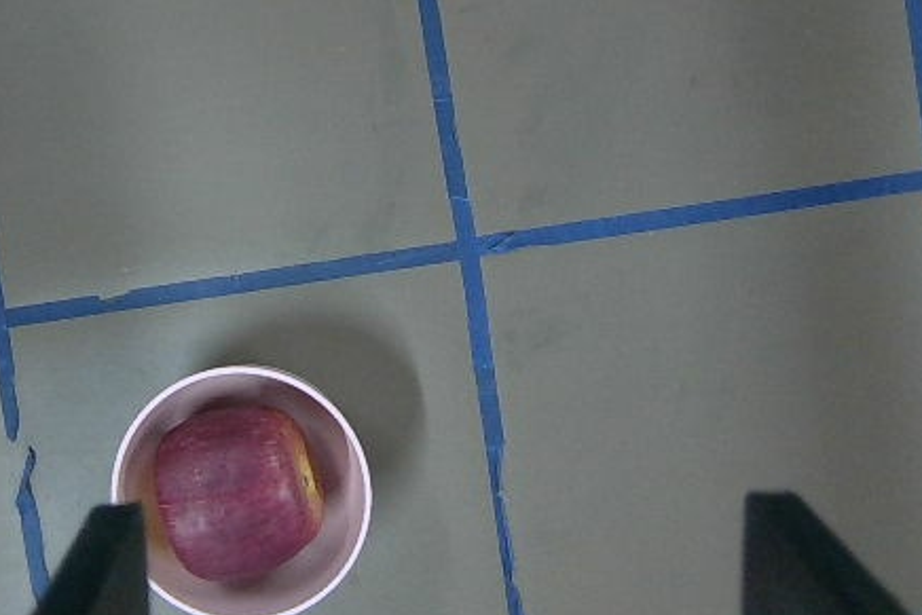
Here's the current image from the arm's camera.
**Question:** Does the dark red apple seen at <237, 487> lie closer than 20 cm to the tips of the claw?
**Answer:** No

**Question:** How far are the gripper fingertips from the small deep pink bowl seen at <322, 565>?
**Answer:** 0.332 m

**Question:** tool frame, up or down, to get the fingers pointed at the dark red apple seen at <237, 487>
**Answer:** Down

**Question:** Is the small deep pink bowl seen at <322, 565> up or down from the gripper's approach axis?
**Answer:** Down

